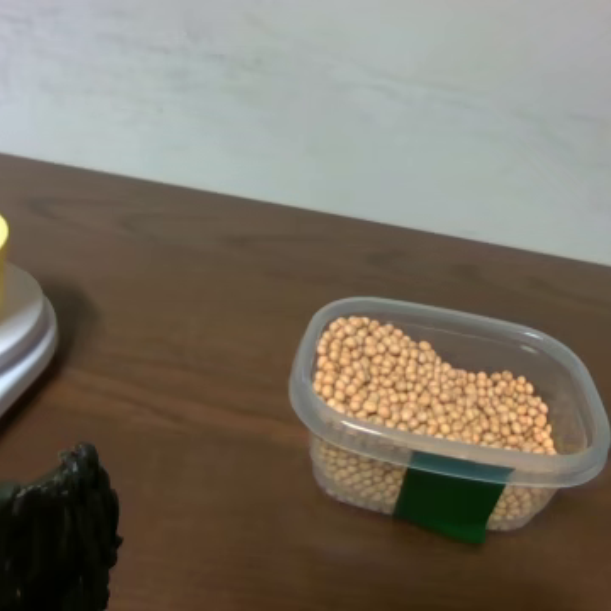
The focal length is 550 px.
1. In terms of horizontal position, does the green tape strip sit left of the gripper?
No.
2. Would the fingertips go beyond being level with the green tape strip if the gripper moved 24 cm the way it points?
Yes.
